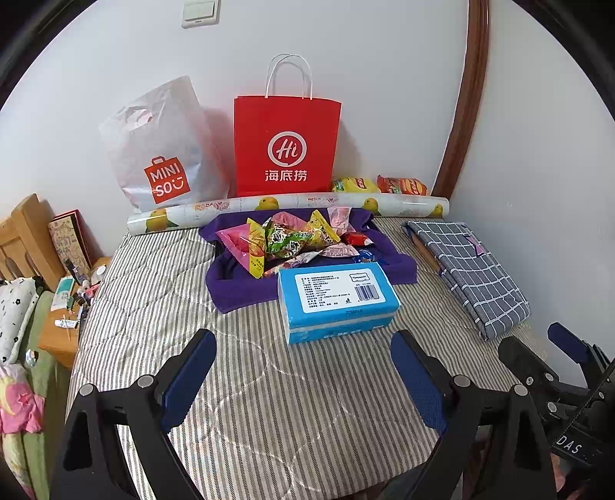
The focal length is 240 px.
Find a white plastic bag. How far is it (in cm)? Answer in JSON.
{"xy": [161, 153], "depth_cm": 37.0}
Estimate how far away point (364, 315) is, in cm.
30.1
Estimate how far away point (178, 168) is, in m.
0.408
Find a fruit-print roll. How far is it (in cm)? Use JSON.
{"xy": [288, 205], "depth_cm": 50.1}
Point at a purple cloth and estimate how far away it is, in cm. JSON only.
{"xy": [238, 287], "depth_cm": 33.0}
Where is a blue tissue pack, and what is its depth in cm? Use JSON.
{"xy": [336, 298], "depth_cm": 29.9}
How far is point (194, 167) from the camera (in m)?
0.417
